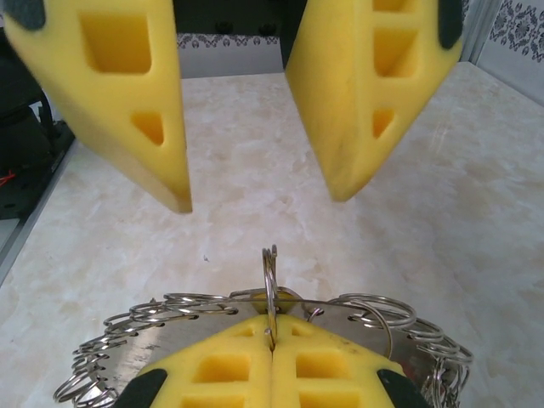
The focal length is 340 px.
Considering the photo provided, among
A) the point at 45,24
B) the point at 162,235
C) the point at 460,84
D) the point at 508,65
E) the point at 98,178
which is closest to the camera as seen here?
the point at 45,24

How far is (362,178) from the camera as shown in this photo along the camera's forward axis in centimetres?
6.9

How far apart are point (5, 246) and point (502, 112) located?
67.0 cm

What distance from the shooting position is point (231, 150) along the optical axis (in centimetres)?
43.9

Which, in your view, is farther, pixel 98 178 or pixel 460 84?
pixel 460 84

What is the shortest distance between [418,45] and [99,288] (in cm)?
29.5

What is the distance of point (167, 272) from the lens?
0.294 metres

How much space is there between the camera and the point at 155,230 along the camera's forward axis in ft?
1.091

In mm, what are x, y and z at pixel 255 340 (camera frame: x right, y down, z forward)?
(-4, 30, 76)

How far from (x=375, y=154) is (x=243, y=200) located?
0.991ft

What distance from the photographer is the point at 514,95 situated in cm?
55.7

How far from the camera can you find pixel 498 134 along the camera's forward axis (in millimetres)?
465

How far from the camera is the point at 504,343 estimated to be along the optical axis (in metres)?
0.244

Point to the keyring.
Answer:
[162,341]

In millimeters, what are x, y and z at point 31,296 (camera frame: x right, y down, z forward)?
(-201, 74, 277)

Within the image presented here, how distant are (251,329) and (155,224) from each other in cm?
28.1

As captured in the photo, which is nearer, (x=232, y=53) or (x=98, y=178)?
(x=98, y=178)

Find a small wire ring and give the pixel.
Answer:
(269, 272)

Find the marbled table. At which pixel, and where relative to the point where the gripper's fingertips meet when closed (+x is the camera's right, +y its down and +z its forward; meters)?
(442, 213), offset (0.177, -0.029, 0.254)

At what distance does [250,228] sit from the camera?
33.5 centimetres
